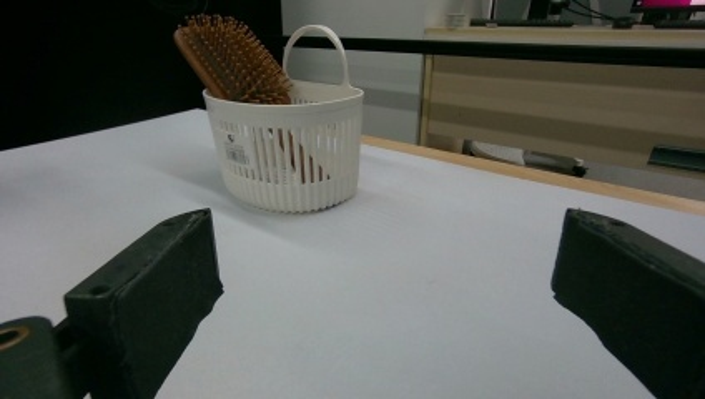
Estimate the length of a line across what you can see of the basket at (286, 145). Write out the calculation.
Physical size ≈ 13.8 cm
Opposite edges: (215, 140), (361, 106)
Size in pixels = √((361 - 215)² + (140 - 106)²) = 150 px
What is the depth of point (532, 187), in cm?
38.9
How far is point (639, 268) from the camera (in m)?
0.069
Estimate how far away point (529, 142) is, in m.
1.369
